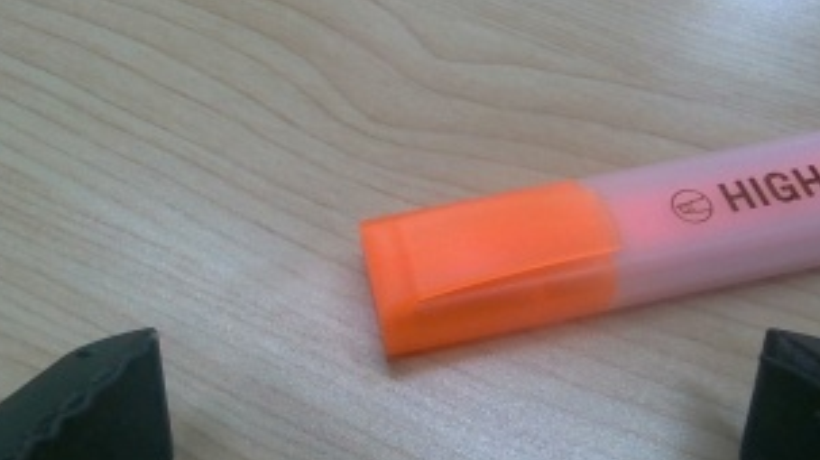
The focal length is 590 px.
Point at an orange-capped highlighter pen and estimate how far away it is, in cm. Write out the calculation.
Position in the image: (512, 261)
Edges: (665, 163), (692, 290)
Size in pixels = √((692 − 665)² + (290 − 163)²) = 130 px
Actual size ≈ 2.3 cm
Distance from the camera = focal length × actual size / size in pixels = 590 × 2.3 / 130 = 10.4 cm
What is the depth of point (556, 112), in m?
0.129
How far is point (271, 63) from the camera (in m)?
0.137
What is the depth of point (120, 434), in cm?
7.1
